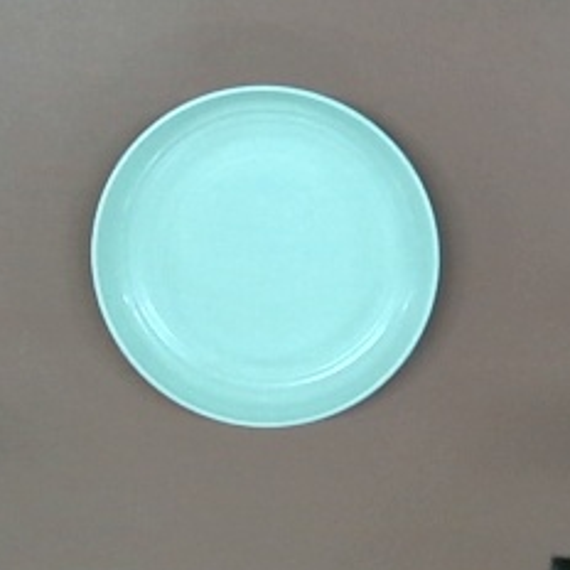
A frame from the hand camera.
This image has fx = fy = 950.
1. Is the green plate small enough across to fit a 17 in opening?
yes
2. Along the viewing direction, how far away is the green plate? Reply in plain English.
Roughly 22.1 in.
